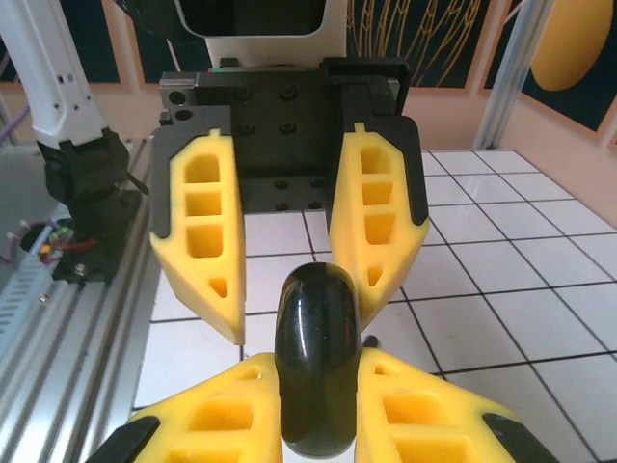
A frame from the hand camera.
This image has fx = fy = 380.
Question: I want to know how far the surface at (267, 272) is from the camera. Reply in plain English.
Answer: The distance between the camera and the surface at (267, 272) comes out to 48.9 centimetres.

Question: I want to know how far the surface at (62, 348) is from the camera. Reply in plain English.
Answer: The distance between the camera and the surface at (62, 348) comes out to 38.5 centimetres.

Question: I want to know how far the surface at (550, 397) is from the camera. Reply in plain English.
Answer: The distance between the camera and the surface at (550, 397) comes out to 37.0 centimetres.

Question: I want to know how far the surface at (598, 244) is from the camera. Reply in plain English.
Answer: The distance between the camera and the surface at (598, 244) comes out to 57.4 centimetres.

